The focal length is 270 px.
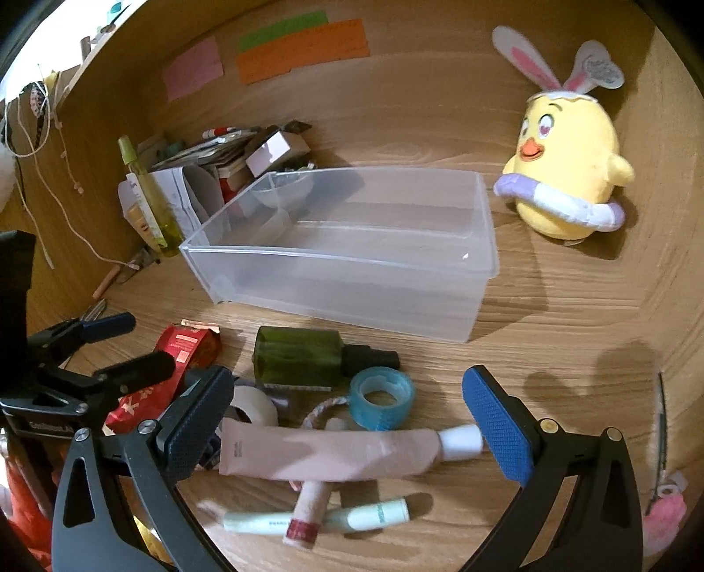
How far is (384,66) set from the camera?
0.883 feet

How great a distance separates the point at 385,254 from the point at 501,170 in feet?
0.786

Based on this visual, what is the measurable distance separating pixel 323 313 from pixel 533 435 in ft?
0.599

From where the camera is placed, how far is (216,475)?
0.458 ft

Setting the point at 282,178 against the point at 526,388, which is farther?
the point at 282,178

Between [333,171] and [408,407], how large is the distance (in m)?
0.252

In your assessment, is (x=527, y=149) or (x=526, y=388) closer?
(x=526, y=388)

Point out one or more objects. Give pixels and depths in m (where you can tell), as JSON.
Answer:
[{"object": "dark green bottle", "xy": [304, 357], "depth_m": 0.155}, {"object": "white cap", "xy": [461, 443], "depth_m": 0.119}, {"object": "yellow-green spray bottle", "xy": [150, 198], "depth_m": 0.312}, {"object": "empty clear plastic bin", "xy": [352, 247]}, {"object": "pale green tube", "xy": [360, 518], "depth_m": 0.104}, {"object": "blue tape roll", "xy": [383, 398], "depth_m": 0.170}]

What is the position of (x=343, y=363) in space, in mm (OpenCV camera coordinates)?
(-2, 44, 166)

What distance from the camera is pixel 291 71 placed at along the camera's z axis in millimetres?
298

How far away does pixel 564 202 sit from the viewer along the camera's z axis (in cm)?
17.4

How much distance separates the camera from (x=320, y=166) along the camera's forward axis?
1.328 ft

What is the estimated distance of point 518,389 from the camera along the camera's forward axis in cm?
15.1

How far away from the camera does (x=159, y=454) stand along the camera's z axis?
0.173 ft

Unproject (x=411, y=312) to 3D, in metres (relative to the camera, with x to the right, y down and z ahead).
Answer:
(0.044, 0.014, 0.182)

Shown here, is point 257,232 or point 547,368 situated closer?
point 547,368

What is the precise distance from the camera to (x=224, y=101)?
0.346m

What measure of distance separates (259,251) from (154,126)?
51.8 cm
